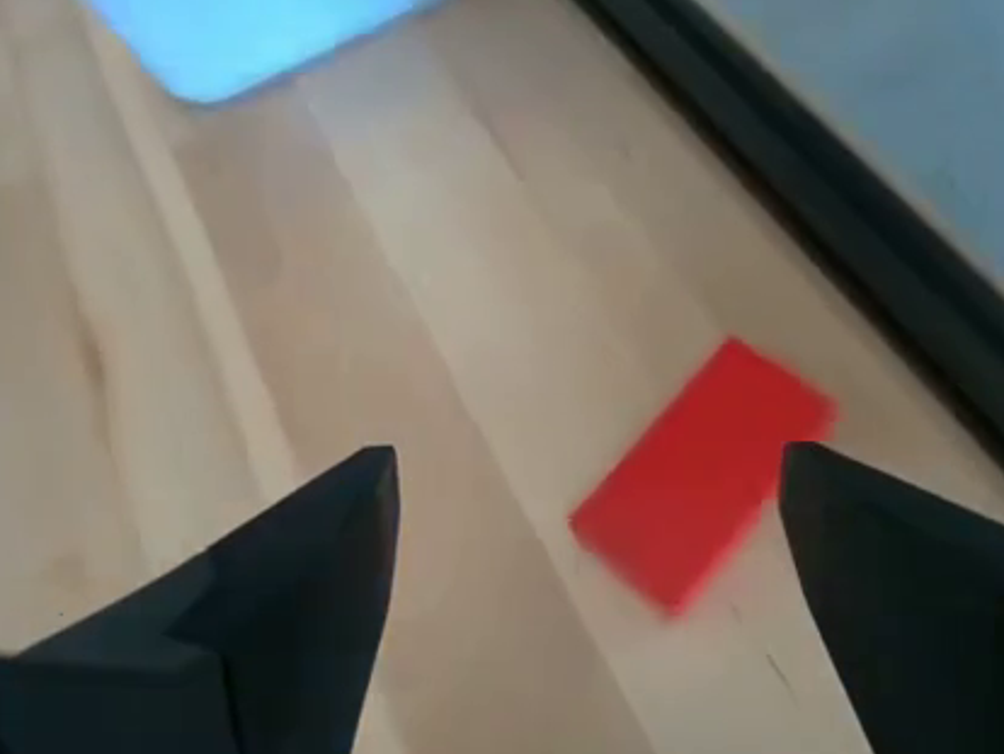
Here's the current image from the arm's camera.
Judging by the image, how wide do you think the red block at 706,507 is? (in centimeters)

Roughly 3.2 cm.

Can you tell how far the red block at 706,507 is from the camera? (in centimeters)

Roughly 17.7 cm.

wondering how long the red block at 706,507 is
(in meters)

Roughly 0.063 m.

